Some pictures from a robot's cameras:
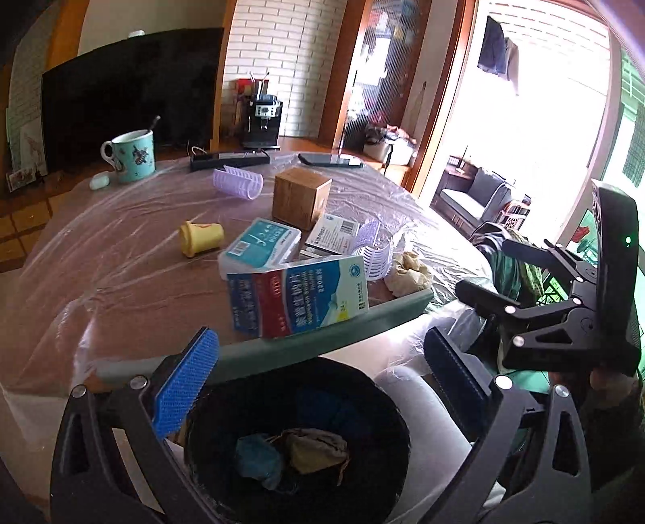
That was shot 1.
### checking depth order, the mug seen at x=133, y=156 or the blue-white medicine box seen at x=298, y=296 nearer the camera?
blue-white medicine box

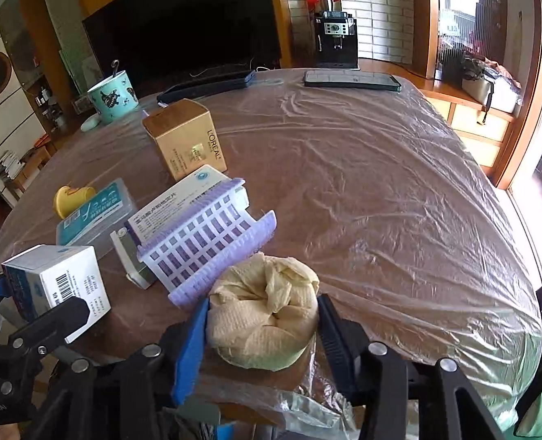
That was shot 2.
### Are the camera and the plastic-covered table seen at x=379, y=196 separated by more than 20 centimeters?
No

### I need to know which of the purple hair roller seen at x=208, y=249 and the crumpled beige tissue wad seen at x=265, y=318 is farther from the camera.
purple hair roller

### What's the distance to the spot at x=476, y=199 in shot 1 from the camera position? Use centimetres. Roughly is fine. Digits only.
224

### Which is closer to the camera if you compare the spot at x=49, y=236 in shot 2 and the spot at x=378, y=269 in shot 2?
spot at x=378, y=269 in shot 2

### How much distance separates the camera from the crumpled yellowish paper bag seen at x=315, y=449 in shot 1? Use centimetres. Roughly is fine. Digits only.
29

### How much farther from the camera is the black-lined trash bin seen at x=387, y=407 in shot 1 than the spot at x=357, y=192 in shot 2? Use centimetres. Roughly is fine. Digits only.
7

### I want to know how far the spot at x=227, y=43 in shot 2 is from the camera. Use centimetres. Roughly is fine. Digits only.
117

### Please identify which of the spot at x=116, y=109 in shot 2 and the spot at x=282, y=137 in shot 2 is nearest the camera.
spot at x=282, y=137 in shot 2

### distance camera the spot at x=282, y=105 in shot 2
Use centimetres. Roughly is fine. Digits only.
28

